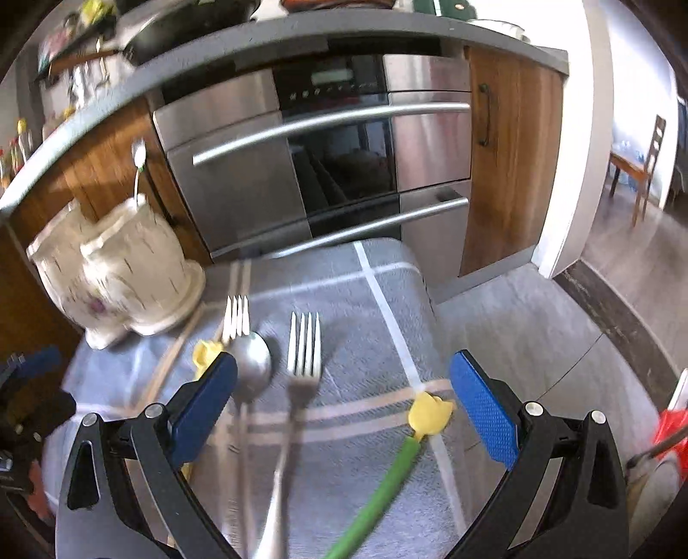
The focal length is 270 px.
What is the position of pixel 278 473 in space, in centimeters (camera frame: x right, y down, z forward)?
(-3.7, 11.2, 12.3)

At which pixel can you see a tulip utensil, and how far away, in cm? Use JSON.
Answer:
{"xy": [426, 415], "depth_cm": 13.3}

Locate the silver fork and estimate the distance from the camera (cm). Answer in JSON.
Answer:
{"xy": [303, 361], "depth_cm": 17.9}

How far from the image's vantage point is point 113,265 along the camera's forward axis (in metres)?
0.15

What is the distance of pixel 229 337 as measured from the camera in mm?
205

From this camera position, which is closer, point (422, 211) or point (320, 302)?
point (320, 302)

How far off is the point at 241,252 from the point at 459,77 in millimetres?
566

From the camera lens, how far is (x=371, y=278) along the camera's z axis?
0.748ft

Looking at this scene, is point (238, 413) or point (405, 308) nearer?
point (238, 413)

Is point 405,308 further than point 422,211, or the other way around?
point 422,211

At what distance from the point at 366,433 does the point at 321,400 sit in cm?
3.6

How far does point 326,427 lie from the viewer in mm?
142

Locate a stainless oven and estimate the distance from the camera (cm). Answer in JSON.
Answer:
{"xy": [327, 164], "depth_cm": 43.4}

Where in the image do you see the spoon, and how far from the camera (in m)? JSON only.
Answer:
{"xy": [254, 366], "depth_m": 0.181}

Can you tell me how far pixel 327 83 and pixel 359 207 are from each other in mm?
251

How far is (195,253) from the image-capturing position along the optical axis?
0.45m

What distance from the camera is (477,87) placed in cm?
39.0

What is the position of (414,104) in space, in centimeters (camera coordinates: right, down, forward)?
(12.6, -30.1, 36.3)

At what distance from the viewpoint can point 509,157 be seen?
1.719ft

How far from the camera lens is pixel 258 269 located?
0.866 ft

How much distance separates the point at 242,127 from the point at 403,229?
1.264 feet
